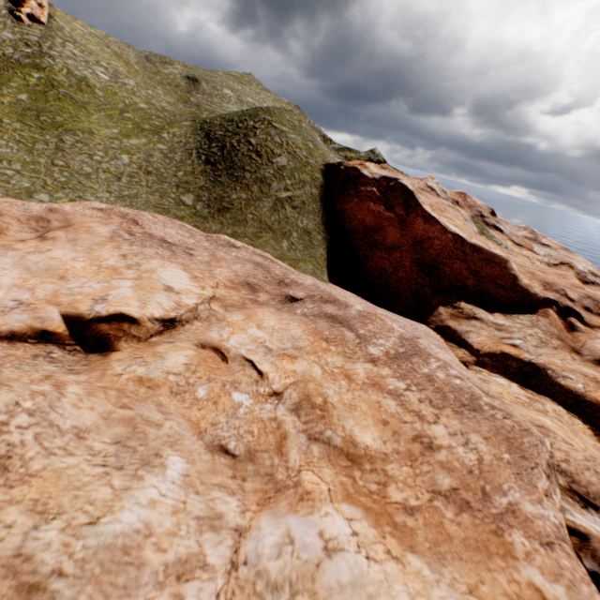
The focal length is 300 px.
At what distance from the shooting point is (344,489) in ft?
34.3

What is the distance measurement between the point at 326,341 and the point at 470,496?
857cm

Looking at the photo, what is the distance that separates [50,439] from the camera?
30.1ft

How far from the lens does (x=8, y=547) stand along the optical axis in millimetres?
6922

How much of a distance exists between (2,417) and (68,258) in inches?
422

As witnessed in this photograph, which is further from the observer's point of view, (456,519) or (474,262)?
(474,262)

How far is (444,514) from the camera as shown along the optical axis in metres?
10.1

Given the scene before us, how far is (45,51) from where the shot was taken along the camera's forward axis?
35.6 meters

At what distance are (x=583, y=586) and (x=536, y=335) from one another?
20.4m

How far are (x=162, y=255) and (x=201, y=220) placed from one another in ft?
26.4

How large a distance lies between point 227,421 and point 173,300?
7354mm

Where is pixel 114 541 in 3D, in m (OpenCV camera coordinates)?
(-4.80, 6.26, 7.78)

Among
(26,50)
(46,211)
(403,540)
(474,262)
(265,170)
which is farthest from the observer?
(26,50)

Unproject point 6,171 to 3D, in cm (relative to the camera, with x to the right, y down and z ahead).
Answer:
(-2152, -944, 2197)

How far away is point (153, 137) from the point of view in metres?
32.3

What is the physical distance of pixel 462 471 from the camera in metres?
11.2

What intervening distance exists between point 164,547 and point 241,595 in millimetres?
2407

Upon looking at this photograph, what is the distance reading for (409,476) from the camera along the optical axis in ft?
36.0

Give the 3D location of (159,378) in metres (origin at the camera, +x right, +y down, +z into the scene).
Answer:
(-5.86, 3.27, 12.55)

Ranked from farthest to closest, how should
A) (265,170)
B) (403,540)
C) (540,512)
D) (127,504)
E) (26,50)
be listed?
1. (26,50)
2. (265,170)
3. (540,512)
4. (403,540)
5. (127,504)

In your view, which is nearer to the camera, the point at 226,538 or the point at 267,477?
the point at 226,538

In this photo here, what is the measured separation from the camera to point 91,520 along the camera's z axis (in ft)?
26.2

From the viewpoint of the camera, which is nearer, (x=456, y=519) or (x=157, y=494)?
(x=157, y=494)
